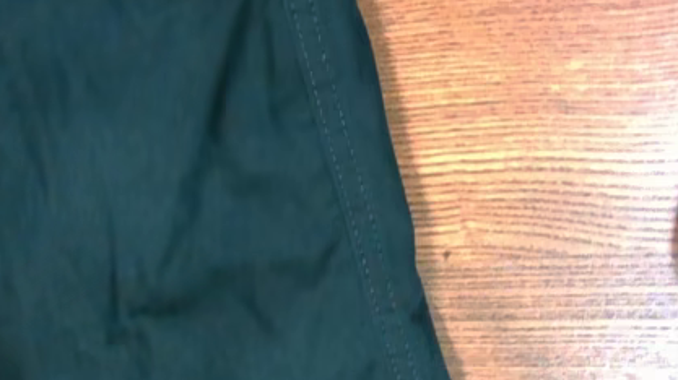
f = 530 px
Tell me how far into the scene pixel column 443, row 349 sits, measured from the camera. (Unit: centimeters) Answer: 19.3 cm.
how far is it pixel column 677, row 273 to pixel column 413, row 241
(Unit: centimeters) Answer: 9.1 cm.
Find the distance between pixel column 413, row 241 and the camera. (Unit: centimeters) Answer: 18.7 cm.
Find the depth of pixel column 604, row 288. (Unit: centimeters) Answer: 18.4 cm.
How far away does pixel column 260, row 7 sit from the point where this was shot? (Unit: centimeters) Answer: 18.2 cm.
Kindly provide the distance between pixel column 260, row 7 and pixel column 604, row 288. (Unit: centimeters) Answer: 15.3 cm.
Tell me how far into the scene pixel column 469, row 138 sits, measured from the camera. (Unit: centimeters) Answer: 18.2 cm.
camera to pixel column 400, row 95 distance pls
(Unit: centimeters) Answer: 18.2 cm.
